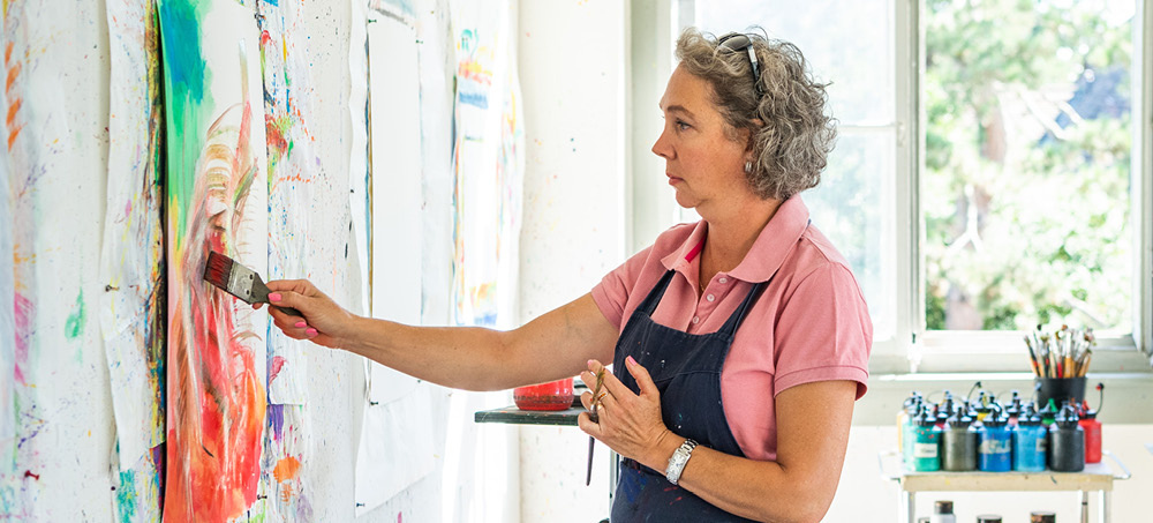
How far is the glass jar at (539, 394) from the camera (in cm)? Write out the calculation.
Edges: (514, 403), (574, 391)
Physical span ≈ 12.7 cm
Span in the image = √((574 - 514)² + (403 - 391)²) = 61 px
Focal length ≈ 1040 px
Distance = focal length × physical span / span in the image = 1040 × 12.7 / 61 = 216.5 cm
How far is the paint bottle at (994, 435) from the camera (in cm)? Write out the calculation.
Edges: (995, 407), (994, 472)
Physical span ≈ 17.3 cm
Span in the image = √((995 - 994)² + (472 - 407)²) = 65 px
Distance = focal length × physical span / span in the image = 1040 × 17.3 / 65 = 276.8 cm
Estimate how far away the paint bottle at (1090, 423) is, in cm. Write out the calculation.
Edges: (1097, 384), (1095, 463)
Physical span ≈ 22.1 cm
Span in the image = √((1097 - 1095)² + (463 - 384)²) = 79 px
Distance = focal length × physical span / span in the image = 1040 × 22.1 / 79 = 290.9 cm
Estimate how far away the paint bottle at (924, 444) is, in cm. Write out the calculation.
Edges: (926, 409), (923, 472)
Physical span ≈ 16.9 cm
Span in the image = √((926 - 923)² + (472 - 409)²) = 63 px
Distance = focal length × physical span / span in the image = 1040 × 16.9 / 63 = 279.0 cm
